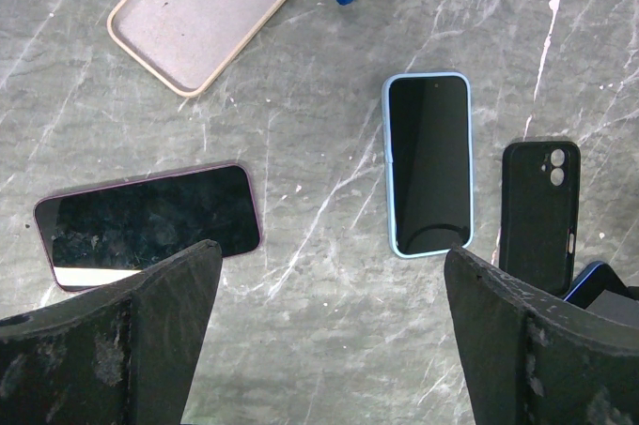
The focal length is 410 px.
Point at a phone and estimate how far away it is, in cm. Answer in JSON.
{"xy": [424, 97], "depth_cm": 32.8}
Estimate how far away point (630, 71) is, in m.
0.386
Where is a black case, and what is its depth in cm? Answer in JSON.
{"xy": [537, 204], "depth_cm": 37.8}
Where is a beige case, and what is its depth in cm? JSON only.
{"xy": [186, 19], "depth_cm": 28.7}
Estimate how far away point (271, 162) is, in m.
0.318
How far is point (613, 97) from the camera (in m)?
0.385
